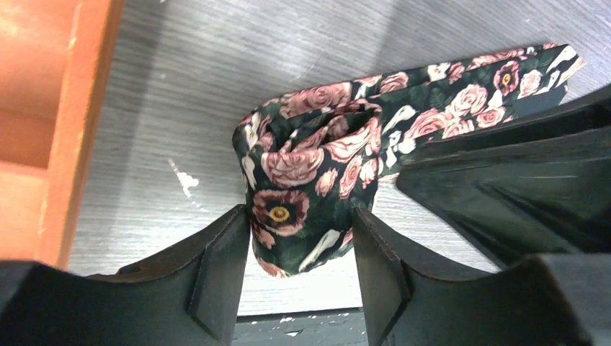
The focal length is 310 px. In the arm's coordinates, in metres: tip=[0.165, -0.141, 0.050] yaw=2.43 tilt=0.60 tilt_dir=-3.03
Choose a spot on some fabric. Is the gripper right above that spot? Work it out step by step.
Fabric: at (391, 104)
Where the gripper would land: (300, 212)
Error right in the picture ≈ 0.070 m
Error up in the picture ≈ 0.039 m
Picture right, in the arm's axes = (cos(yaw), sin(yaw)) = (cos(2.43), sin(2.43)) = (-0.757, 0.653)
Picture up, in the arm's axes = (-sin(yaw), cos(yaw)) = (-0.653, -0.757)
Move = error right × picture right + error up × picture up = 0.070 × (-0.757, 0.653) + 0.039 × (-0.653, -0.757) = (-0.078, 0.016) m
Goal = tip + move = (0.165, -0.141) + (-0.078, 0.016) = (0.087, -0.125) m
Distance to move = √((-0.078)² + 0.016²) = 0.080 m
Lined up (within 0.02 m)? 0.080 ≥ 0.02, so no
